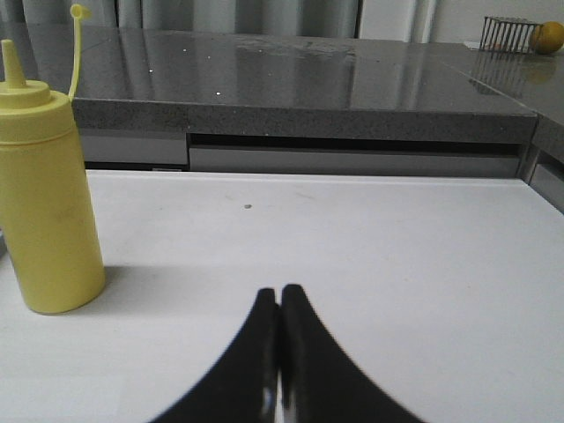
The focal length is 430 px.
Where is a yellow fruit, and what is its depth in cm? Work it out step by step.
Pixel: (548, 37)
Edge pixels: (547, 22), (547, 54)
Size in the image = 54 - 22 = 32 px
Real size ≈ 6.9 cm
Depth = focal length × real size / size in the image = 430 × 6.9 / 32 = 92.7 cm
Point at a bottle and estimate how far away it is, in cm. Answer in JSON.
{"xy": [49, 194], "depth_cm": 30.0}
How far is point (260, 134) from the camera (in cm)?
55.5
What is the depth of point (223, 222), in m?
0.477
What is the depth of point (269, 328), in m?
0.090
